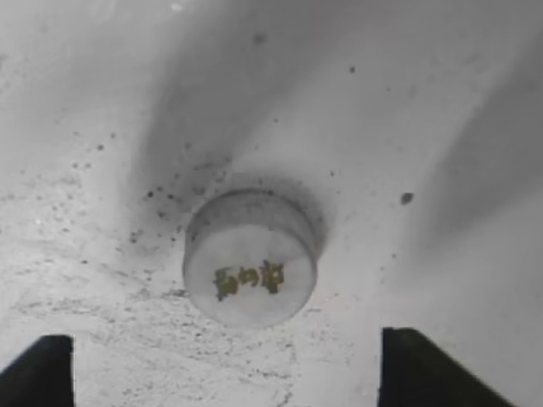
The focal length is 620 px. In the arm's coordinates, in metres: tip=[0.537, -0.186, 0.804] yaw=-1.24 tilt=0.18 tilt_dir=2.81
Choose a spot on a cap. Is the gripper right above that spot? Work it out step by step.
Cap: at (250, 258)
Going straight down, the gripper lands at: (237, 319)
Offset right in the picture ≈ 0.003 m
Offset up in the picture ≈ 0.017 m
Picture right, in the arm's axes = (cos(yaw), sin(yaw)) = (cos(-1.24), sin(-1.24)) = (0.325, -0.946)
Picture up, in the arm's axes = (-sin(yaw), cos(yaw)) = (0.946, 0.325)
Move = offset right × picture right + offset up × picture up = 0.003 × (0.325, -0.946) + 0.017 × (0.946, 0.325) = (0.017, 0.003) m
Target = tip + move = (0.537, -0.186) + (0.017, 0.003) = (0.554, -0.183) m
Distance to move = √(0.017² + 0.003²) = 0.017 m
Lined up (within 0.02 m)? 0.017 < 0.02, so yes
